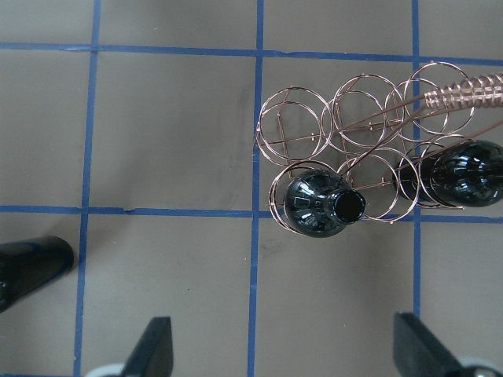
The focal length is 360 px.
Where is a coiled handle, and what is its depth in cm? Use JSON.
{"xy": [482, 90], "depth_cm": 21.6}
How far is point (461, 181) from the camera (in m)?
0.375
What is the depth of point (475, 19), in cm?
55.3
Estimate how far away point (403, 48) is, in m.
0.548
